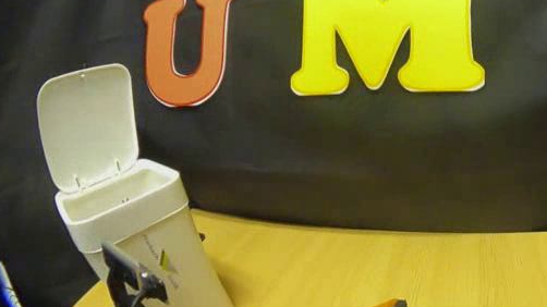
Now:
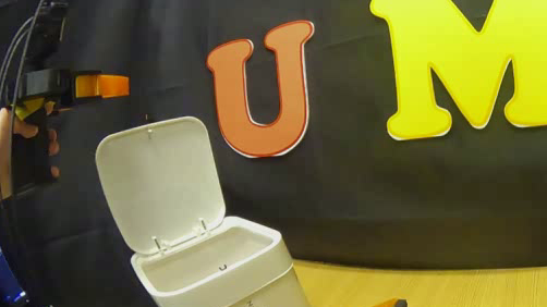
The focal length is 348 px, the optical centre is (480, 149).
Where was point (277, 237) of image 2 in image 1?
[175, 176]
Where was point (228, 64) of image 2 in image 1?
[161, 17]
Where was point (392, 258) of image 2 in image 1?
[287, 214]
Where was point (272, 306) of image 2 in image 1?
[166, 243]
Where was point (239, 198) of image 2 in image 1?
[152, 144]
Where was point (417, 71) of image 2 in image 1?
[323, 32]
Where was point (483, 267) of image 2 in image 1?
[370, 228]
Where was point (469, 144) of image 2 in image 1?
[364, 104]
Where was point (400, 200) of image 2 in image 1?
[295, 156]
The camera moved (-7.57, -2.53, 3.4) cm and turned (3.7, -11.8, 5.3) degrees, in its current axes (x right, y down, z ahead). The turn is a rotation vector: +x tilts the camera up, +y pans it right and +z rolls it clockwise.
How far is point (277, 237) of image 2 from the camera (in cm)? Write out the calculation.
Same point in image 1: (175, 176)
Lens distortion: too large to triangulate
Estimated depth ≈ 37.1 cm
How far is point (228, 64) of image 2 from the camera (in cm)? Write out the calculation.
Same point in image 1: (161, 17)
Lens distortion: too large to triangulate
Estimated depth ≈ 59.2 cm
